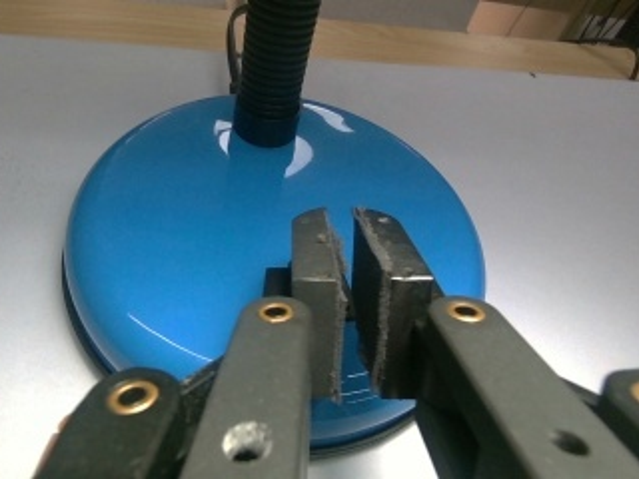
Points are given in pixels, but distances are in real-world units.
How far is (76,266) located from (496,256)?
6.17 inches

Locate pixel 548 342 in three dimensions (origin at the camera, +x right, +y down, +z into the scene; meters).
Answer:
(0.083, 0.037, 0.161)

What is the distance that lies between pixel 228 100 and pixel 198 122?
1.9 cm

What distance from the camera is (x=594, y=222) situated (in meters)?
0.214

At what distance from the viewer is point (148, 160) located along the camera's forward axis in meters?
0.142

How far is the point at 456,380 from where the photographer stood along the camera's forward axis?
0.062m

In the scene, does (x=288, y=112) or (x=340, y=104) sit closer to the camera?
(x=288, y=112)

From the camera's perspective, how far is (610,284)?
0.618ft

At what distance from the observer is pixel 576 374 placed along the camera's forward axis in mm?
153

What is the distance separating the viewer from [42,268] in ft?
0.447

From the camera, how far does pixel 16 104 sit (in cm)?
18.4

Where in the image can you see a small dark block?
[276, 282]

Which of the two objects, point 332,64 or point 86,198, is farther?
point 332,64

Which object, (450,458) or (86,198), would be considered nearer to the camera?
(450,458)

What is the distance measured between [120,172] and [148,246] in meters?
0.032

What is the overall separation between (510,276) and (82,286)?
0.508 ft

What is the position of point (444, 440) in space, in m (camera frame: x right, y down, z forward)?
(0.020, 0.032, 0.069)

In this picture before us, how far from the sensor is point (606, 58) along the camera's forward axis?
1.327ft
